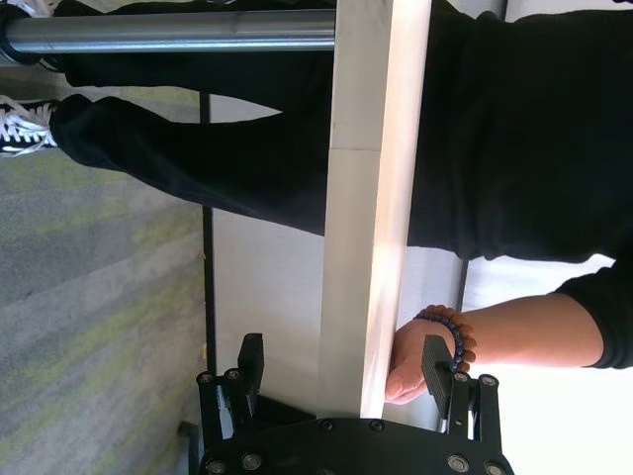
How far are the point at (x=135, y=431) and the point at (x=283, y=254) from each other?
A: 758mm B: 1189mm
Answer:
A: 758mm
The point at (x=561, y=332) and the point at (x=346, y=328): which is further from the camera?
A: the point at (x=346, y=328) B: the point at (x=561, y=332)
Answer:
B: the point at (x=561, y=332)
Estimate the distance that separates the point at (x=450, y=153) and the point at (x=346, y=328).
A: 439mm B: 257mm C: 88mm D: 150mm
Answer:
A: 439mm
